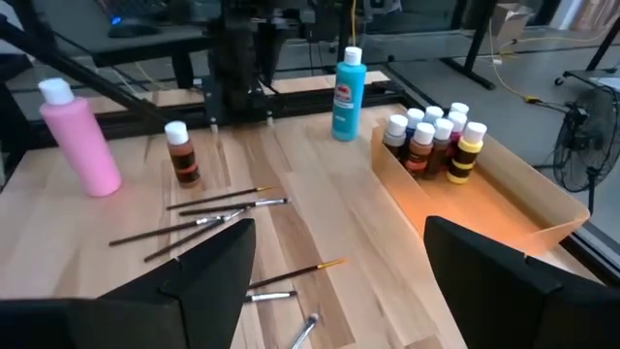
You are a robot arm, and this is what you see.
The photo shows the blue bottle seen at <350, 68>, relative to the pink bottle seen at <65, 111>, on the right.
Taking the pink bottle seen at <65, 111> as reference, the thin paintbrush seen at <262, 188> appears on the right side in the photo.
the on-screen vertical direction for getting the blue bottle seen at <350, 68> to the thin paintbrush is down
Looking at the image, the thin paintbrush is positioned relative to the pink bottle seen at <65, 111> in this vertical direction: down.
